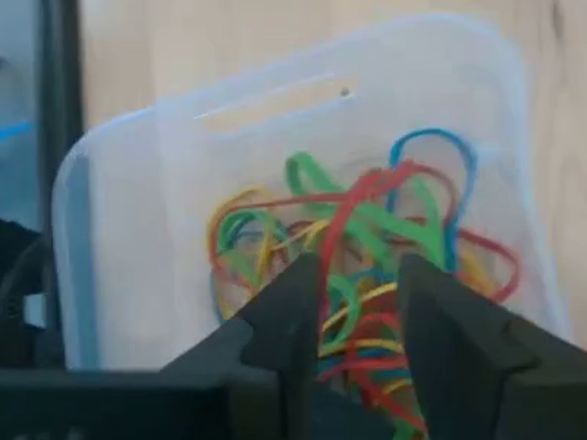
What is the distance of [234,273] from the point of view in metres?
0.21

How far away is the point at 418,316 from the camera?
0.292 ft

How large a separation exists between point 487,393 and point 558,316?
0.412 feet

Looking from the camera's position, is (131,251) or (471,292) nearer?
(471,292)

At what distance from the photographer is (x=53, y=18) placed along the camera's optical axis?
266 mm

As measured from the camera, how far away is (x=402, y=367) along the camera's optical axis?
0.16 metres

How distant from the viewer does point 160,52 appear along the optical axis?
242 millimetres

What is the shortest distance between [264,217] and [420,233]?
67 millimetres

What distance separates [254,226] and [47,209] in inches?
4.81

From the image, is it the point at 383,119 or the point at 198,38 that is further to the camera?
the point at 198,38

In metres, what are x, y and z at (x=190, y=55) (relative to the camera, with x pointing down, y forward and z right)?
(-0.082, 0.236, -0.051)

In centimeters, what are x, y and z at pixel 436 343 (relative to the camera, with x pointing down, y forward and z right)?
(2.1, 8.1, 2.5)

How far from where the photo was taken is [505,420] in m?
0.06

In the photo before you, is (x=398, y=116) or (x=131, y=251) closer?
(x=398, y=116)

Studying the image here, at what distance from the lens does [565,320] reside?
168 mm

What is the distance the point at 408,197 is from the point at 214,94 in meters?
0.11

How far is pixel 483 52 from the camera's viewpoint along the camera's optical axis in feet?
0.61

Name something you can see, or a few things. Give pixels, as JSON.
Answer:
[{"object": "red band", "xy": [338, 223]}]
